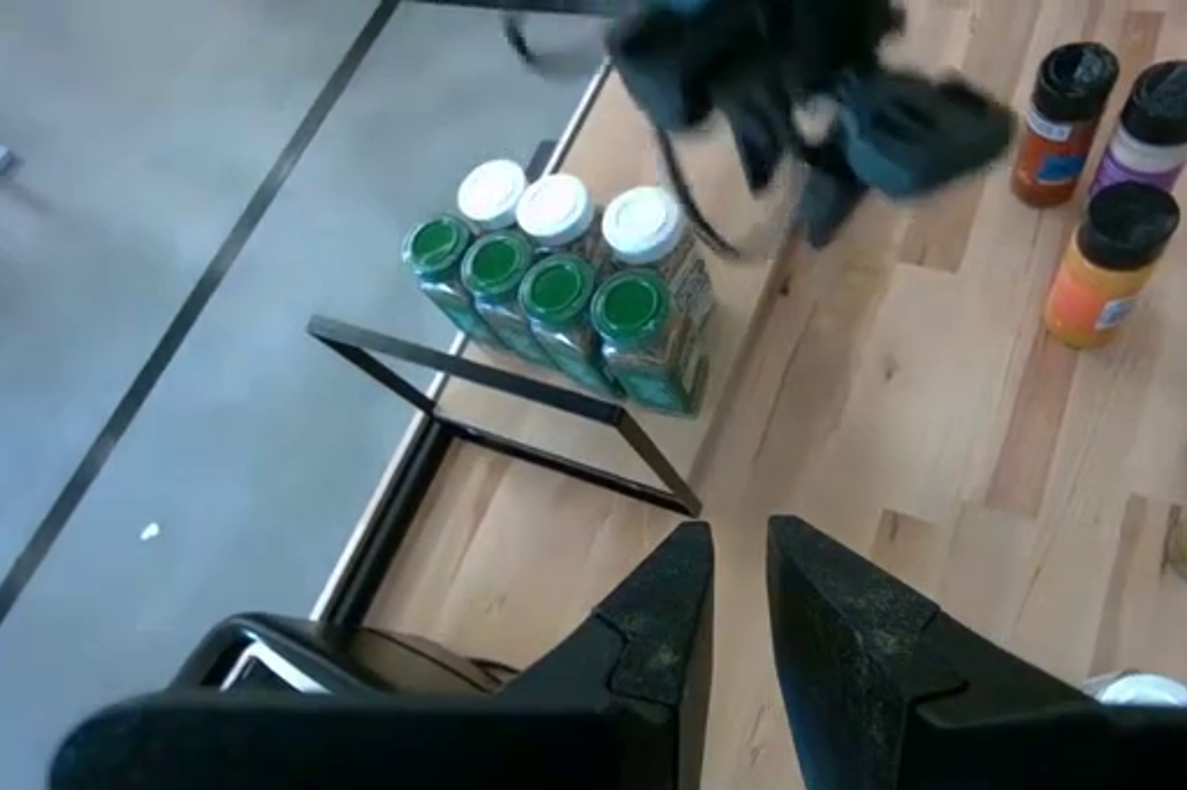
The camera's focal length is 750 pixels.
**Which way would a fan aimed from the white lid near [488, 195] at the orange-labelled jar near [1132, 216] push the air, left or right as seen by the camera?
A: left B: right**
B

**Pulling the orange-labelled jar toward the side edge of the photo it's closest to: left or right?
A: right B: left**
A

